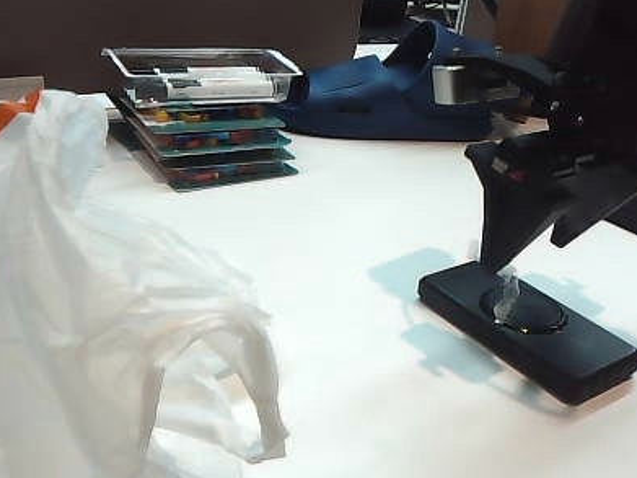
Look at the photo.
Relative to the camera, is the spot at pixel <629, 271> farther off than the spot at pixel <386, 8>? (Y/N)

N

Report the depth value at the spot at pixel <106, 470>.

approximately 0.239 m

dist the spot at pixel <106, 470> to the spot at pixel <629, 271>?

approximately 0.484 m

